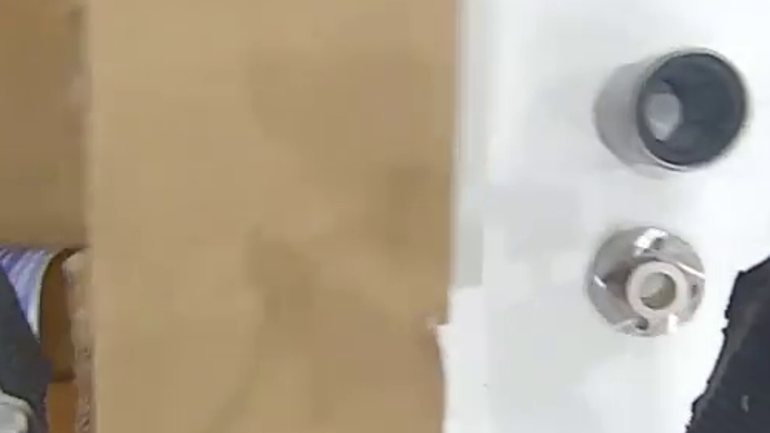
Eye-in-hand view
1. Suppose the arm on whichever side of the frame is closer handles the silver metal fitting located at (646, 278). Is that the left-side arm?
no
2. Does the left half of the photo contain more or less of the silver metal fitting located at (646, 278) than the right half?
less
